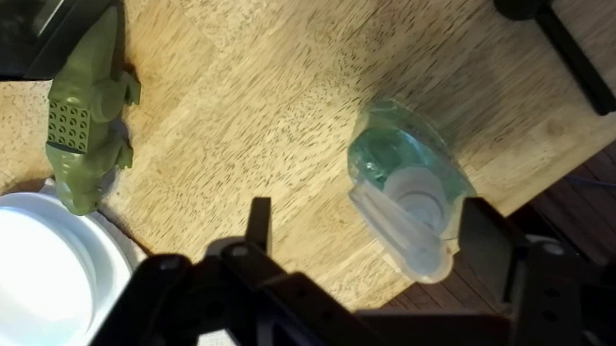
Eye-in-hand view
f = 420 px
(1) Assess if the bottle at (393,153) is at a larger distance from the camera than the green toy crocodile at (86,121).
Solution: no
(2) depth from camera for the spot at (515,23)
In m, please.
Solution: 0.275m
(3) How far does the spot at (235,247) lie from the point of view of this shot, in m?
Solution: 0.119m
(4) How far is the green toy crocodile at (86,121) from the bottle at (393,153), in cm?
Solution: 21.4cm
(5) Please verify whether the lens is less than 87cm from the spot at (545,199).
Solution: no
